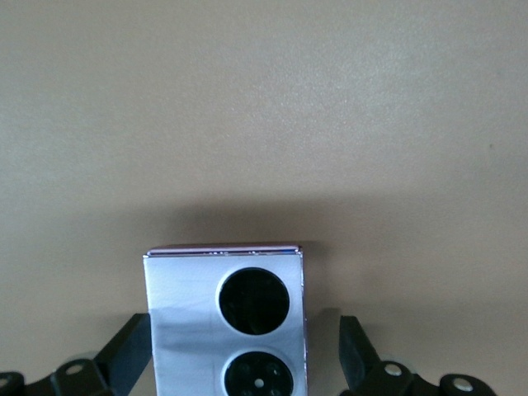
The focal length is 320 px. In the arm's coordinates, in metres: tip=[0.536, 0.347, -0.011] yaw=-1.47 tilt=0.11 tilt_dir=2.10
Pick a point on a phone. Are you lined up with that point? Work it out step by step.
Phone: pixel (226, 304)
Where the gripper would land: (246, 322)
Error right in the image ≈ -0.005 m
Error up in the image ≈ 0.019 m
Image right, in the arm's axes = (cos(yaw), sin(yaw)) = (cos(-1.47), sin(-1.47)) = (0.101, -0.995)
Image up, in the arm's axes = (-sin(yaw), cos(yaw)) = (0.995, 0.101)
Move = error right × image right + error up × image up = -0.005 × (0.101, -0.995) + 0.019 × (0.995, 0.101) = (0.018, 0.007) m
New position = tip + move = (0.536, 0.347) + (0.018, 0.007) = (0.554, 0.354) m
Length of the move = √(0.018² + 0.007²) = 0.019 m
Lined up (within 0.02 m)? 0.019 < 0.02, so yes
